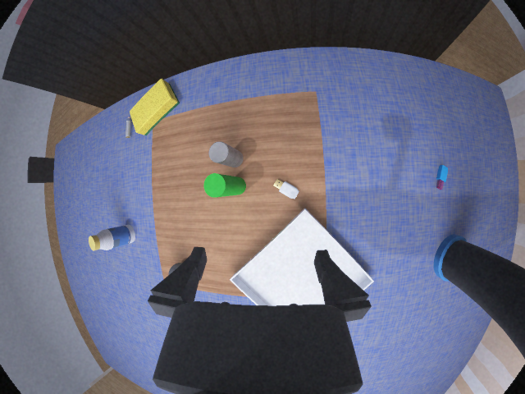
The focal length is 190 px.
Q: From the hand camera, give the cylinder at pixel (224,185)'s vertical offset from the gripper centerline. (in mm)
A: up by 17 millimeters
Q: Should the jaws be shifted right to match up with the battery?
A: nope
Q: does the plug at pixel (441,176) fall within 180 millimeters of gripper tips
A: nope
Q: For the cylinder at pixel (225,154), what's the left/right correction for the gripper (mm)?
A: left by 47 millimeters
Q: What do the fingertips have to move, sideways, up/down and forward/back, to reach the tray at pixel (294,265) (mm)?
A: right by 53 millimeters, down by 126 millimeters and forward by 111 millimeters
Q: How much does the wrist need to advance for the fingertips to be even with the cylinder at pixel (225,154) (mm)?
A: 136 millimeters
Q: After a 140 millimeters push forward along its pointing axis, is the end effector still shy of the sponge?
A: yep
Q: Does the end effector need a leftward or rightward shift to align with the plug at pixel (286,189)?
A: right
